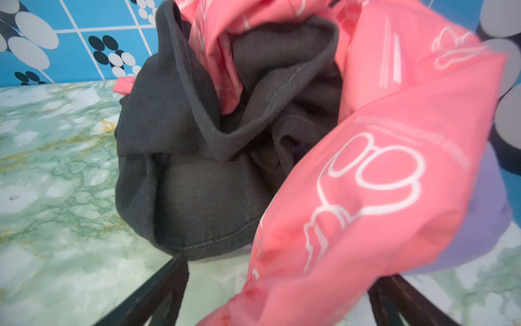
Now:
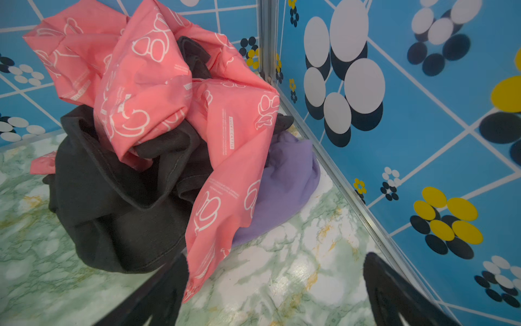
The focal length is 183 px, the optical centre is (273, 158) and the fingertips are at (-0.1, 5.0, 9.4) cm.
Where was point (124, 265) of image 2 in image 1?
[158, 233]
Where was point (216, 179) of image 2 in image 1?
[382, 116]
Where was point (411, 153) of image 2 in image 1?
out of view
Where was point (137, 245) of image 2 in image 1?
[183, 211]
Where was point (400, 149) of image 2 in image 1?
out of view
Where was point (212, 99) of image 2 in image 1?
[368, 0]
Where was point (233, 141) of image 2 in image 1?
[400, 73]
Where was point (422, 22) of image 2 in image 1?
out of view
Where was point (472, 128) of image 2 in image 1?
out of view
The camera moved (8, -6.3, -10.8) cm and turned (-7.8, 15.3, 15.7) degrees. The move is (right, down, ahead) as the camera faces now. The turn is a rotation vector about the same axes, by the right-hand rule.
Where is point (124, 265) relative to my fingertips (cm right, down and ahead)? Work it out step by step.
In image 1: (158, 233)
Lens distortion: small, but non-square pixels can throw off triangulation
Depth by eye ≈ 23.5 cm
Right of the camera ≈ -19.4 cm
Down from the camera ≈ 13.0 cm
From the fingertips = (right, down, depth) - fingertips = (-19.4, 13.0, 23.5) - (-0.1, 5.0, 9.4) = (-19.3, 8.0, 14.1) cm
Between the fingers? no
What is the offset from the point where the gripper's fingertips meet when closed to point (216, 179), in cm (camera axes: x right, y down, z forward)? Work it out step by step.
In image 1: (382, 116)
Lens distortion: small
Without the rotation = (382, 116) rotated by (7.8, -15.3, -15.7) degrees = (311, 74)
Disparity in y = 74 - 179 = -105 px
Pixels from centre = 74 - 158 = -84 px
Depth = (focal length * move down - pixels from centre * move ahead) / disparity = (183 * (-6.3) - (-84) * (-10.8)) / (-105) = (-1152.9 - 907.2) / (-105) = -2060.1 / (-105) = 19.6 cm
Right of the camera ≈ -6.2 cm
Down from the camera ≈ 2.1 cm
From the fingertips = (right, down, depth) - fingertips = (-6.2, 2.1, 19.6) - (-0.1, 5.0, 9.4) = (-6.1, -2.9, 10.2) cm
Between the fingers? no
